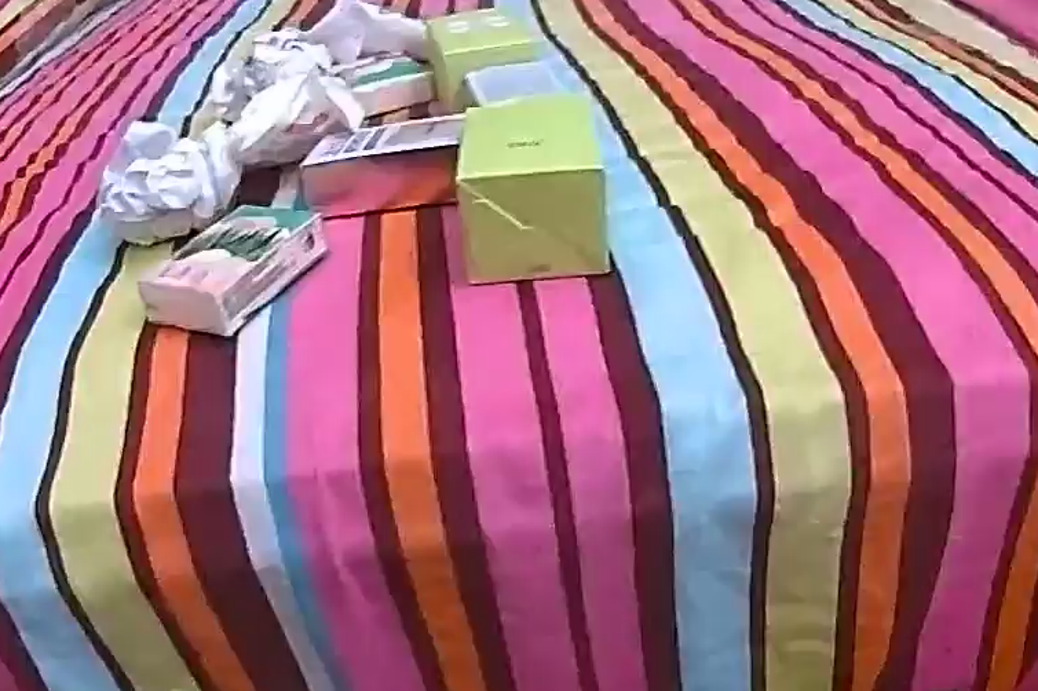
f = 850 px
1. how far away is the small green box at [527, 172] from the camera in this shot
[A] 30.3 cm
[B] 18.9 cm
[A]
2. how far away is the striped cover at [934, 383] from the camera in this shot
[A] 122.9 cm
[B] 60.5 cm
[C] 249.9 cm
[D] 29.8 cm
[D]
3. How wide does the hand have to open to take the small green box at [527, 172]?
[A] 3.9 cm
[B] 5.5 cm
[B]
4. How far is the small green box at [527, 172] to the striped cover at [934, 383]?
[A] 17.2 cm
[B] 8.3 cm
[A]
